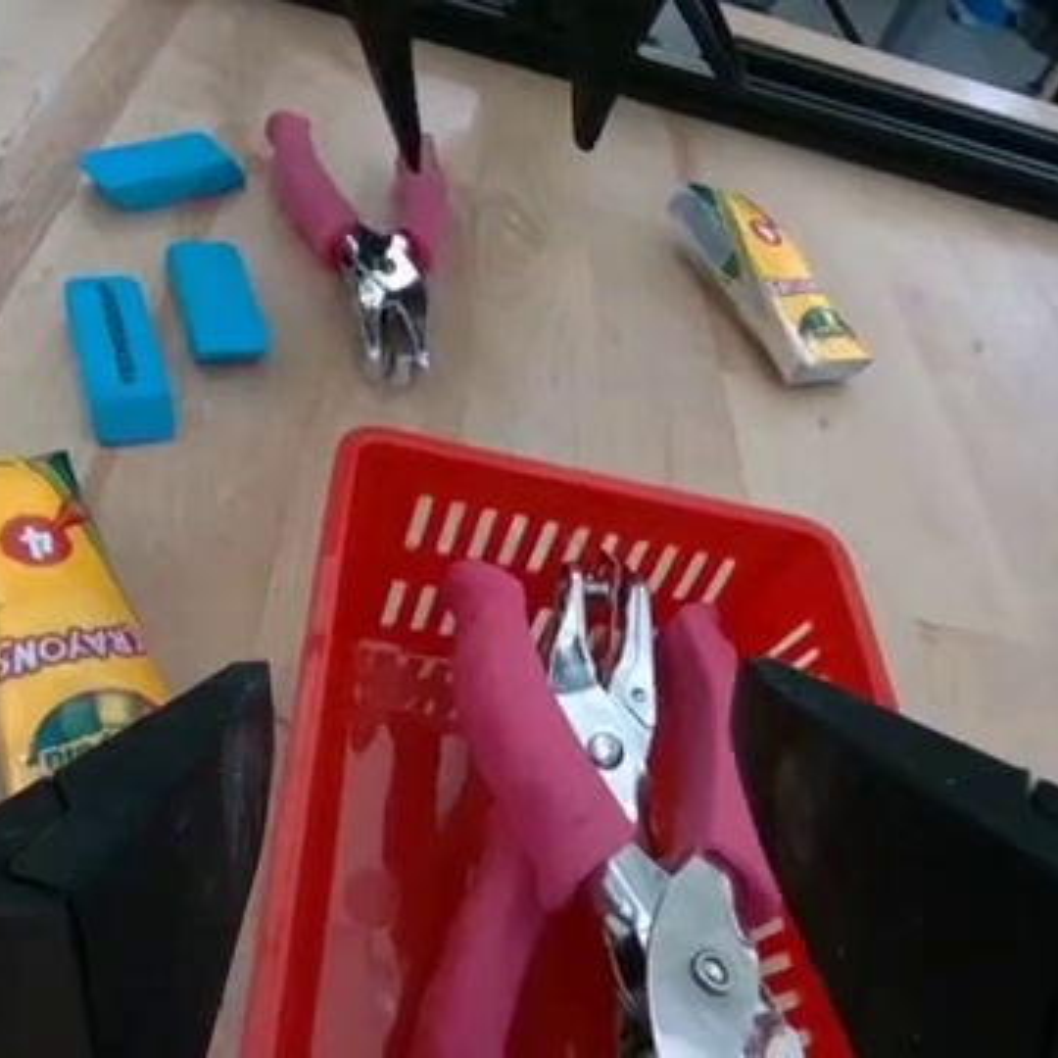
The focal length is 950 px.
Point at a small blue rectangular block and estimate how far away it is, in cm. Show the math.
Location: (107, 318)
Endpoints: (80, 369), (157, 350)
Apparent span = √((157 − 80)² + (369 − 350)²) = 79 px
True span ≈ 2.1 cm
Depth = focal length × true span ÷ apparent span = 950 × 2.1 ÷ 79 = 25.3 cm
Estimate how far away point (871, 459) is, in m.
0.327
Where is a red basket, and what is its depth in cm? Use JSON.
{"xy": [436, 501], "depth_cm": 20.4}
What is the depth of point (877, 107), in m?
0.513
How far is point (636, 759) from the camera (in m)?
0.176
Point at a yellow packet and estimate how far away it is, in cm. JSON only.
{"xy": [74, 686], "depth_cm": 18.3}
